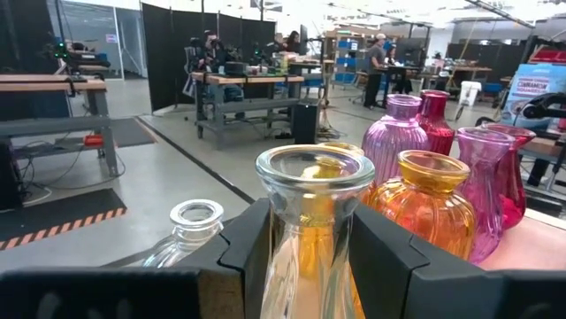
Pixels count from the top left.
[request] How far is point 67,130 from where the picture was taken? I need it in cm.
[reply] About 229.9 centimeters.
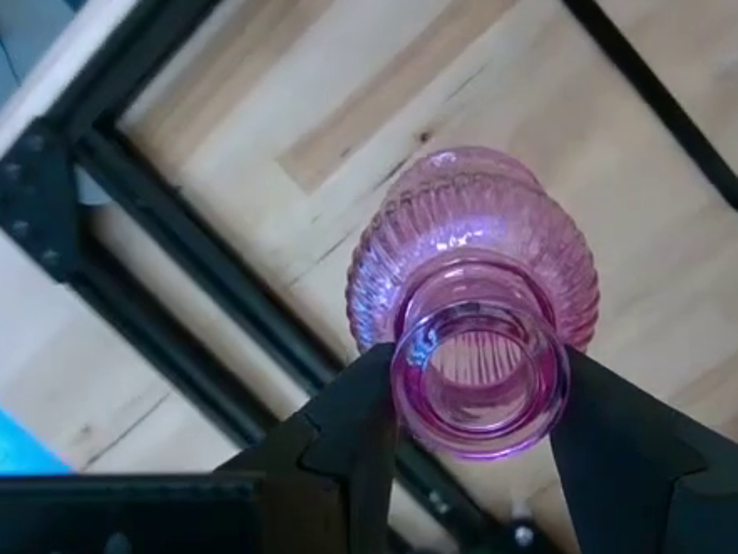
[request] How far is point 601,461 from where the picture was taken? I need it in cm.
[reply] About 7.5 centimeters.
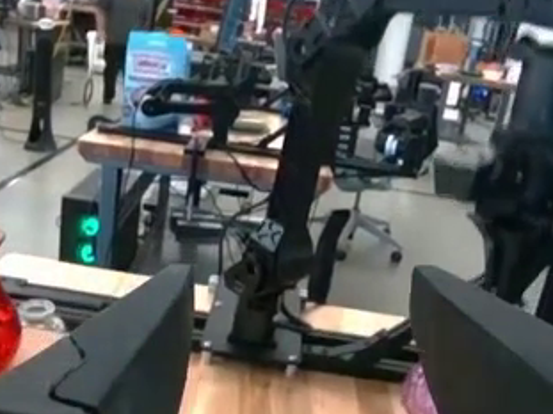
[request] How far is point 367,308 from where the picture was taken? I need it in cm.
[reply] About 275.5 centimeters.
